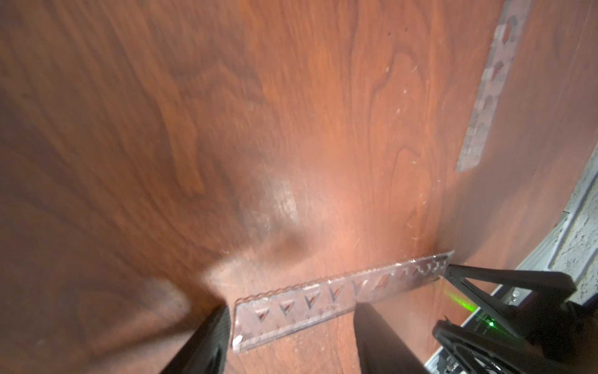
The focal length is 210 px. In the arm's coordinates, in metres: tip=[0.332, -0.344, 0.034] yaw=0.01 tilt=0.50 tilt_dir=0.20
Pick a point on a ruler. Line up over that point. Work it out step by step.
Ruler: pixel (272, 314)
Spot straight below the gripper: (279, 284)
Error right in the image: about -0.004 m
Error up in the image: about -0.019 m
Image right, in the arm's axes = (cos(yaw), sin(yaw)) = (cos(0.01), sin(0.01)) = (1.000, 0.010)
Image up, in the arm's axes = (-sin(yaw), cos(yaw)) = (-0.010, 1.000)
Move = error right * image right + error up * image up = -0.004 * (1.000, 0.010) + (-0.019) * (-0.010, 1.000) = (-0.004, -0.019) m
Target = tip + move = (0.332, -0.344) + (-0.004, -0.019) = (0.328, -0.363) m
Distance to move = sqrt((-0.004)^2 + (-0.019)^2) = 0.019 m
Lined up before moving (within 0.02 m)? 0.019 < 0.02, so yes
